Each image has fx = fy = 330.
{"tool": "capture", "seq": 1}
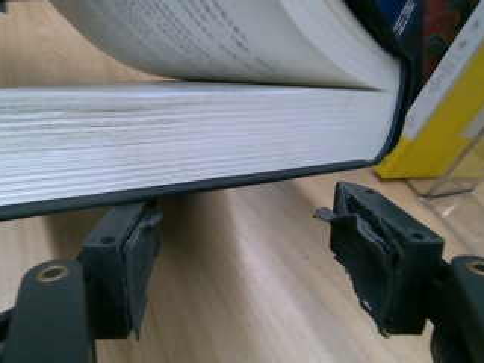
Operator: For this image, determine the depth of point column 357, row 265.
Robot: 8.5 cm
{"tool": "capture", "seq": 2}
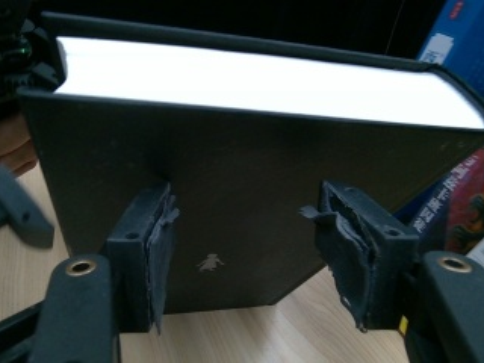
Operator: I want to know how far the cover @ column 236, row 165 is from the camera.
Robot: 12.1 cm
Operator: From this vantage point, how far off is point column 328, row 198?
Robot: 9.7 cm
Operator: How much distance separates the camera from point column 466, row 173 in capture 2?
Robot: 22.6 cm
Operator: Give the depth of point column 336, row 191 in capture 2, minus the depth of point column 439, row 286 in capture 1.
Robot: 2.5 cm
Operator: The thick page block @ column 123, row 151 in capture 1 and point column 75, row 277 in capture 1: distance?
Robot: 3.1 cm
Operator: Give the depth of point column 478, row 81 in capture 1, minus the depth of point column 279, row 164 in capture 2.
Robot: 8.0 cm
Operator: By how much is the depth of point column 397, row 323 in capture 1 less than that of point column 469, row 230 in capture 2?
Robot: 18.4 cm
